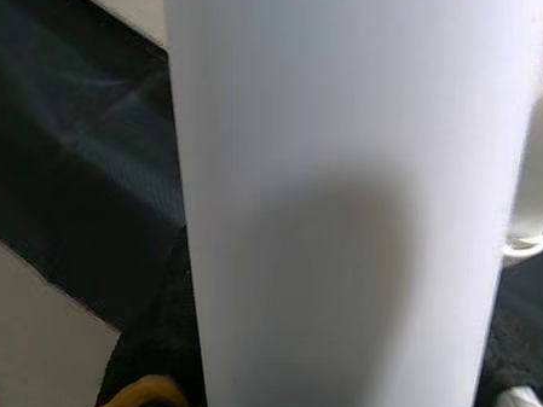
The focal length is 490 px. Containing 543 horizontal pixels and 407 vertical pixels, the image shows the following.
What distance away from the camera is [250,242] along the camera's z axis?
5.5 centimetres

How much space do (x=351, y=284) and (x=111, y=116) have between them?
158mm

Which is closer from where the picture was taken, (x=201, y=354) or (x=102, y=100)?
(x=201, y=354)

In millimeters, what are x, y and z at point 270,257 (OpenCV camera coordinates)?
(0, 6, 54)

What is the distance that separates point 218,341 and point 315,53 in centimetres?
3.4

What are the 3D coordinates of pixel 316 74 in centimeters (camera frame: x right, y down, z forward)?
(0.4, -1.2, 4.5)

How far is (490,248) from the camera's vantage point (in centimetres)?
5.8

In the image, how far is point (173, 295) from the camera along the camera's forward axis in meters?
0.071

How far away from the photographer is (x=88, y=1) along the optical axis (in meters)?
0.210

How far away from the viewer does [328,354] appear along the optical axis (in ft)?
0.181

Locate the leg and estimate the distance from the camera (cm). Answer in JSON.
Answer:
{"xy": [345, 196], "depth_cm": 5.0}

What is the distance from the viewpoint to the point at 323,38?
1.74 inches

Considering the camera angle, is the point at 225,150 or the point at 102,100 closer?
the point at 225,150

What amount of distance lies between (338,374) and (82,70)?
0.177 metres

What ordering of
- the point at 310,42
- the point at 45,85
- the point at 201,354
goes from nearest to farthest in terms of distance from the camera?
the point at 310,42 → the point at 201,354 → the point at 45,85

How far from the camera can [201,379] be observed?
0.211 ft

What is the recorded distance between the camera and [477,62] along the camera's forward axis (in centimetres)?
4.7

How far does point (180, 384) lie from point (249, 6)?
4.7 centimetres
